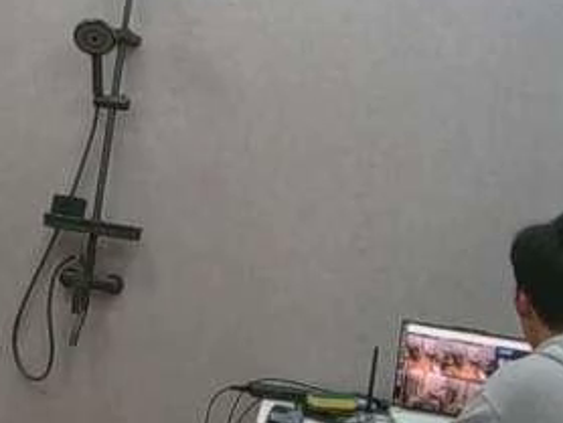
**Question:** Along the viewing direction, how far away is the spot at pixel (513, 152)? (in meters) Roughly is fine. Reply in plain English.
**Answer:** The distance between the lens and the spot at pixel (513, 152) is 2.3 metres.

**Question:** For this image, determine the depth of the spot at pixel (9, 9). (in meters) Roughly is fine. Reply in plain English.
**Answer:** The spot at pixel (9, 9) is at a depth of 2.4 metres.

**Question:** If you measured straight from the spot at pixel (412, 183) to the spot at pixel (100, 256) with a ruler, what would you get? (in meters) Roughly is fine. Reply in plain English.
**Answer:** The 3D distance between the spot at pixel (412, 183) and the spot at pixel (100, 256) comes to 0.9 metres.

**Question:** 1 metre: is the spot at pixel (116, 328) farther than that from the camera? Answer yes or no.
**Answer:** Yes

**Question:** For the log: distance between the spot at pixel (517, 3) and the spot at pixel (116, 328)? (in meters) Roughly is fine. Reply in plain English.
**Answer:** The Euclidean distance from the spot at pixel (517, 3) to the spot at pixel (116, 328) measures 1.5 metres.

